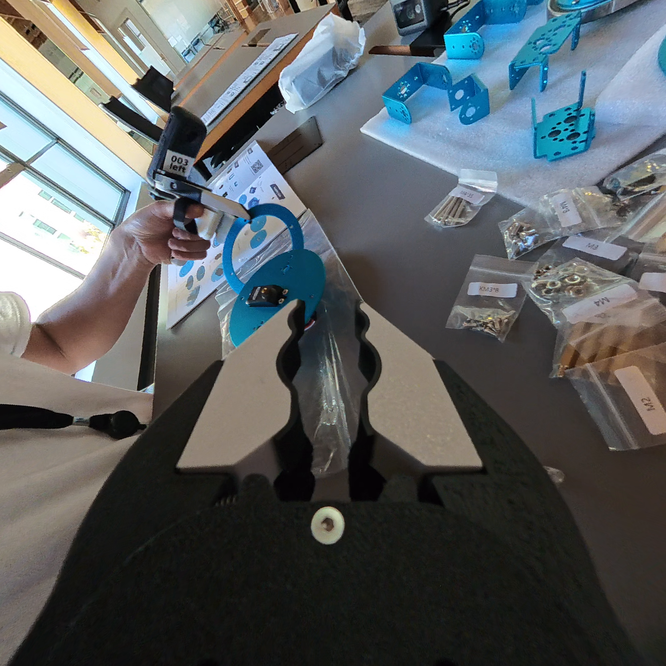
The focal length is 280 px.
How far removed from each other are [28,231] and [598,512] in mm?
3602

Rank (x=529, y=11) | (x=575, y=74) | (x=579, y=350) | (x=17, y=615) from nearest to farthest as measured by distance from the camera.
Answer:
(x=579, y=350) → (x=17, y=615) → (x=575, y=74) → (x=529, y=11)

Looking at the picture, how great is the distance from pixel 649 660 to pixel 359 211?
0.350m

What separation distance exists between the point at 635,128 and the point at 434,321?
188 millimetres

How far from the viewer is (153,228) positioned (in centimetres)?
38.1

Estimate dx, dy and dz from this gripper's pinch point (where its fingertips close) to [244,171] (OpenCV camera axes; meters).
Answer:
(-0.170, -0.297, 0.387)

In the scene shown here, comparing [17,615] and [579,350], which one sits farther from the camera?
[17,615]

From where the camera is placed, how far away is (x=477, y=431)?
71 millimetres

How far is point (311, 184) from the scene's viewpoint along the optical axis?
0.412 meters

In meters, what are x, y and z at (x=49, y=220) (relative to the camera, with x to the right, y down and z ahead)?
(-2.638, -1.045, 2.603)

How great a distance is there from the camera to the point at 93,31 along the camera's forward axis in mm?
4611

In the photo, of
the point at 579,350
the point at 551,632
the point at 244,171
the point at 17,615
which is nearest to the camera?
the point at 551,632

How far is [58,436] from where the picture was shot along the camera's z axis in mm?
270

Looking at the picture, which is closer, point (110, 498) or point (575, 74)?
point (110, 498)

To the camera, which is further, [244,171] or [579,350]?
[244,171]

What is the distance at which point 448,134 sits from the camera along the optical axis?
0.966 feet

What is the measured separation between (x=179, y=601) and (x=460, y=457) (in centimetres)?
5.8

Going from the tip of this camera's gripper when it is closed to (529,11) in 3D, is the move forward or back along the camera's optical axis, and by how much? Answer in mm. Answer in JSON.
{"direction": "forward", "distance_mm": 166}

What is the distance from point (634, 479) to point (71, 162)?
5.209 meters

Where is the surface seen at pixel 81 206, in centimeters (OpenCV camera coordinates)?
(-275.1, -138.0, 305.8)

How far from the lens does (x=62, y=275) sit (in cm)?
233.4

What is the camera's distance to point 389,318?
233 millimetres

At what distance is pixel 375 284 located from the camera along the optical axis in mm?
257

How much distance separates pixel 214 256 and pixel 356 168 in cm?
26.8

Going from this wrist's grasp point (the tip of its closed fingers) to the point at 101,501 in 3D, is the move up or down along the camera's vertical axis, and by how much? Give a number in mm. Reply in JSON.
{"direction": "down", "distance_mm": 49}

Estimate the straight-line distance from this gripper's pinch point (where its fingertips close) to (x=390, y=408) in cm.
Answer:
8.5

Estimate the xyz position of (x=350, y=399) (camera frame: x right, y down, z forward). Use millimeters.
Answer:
(14, 51, 217)
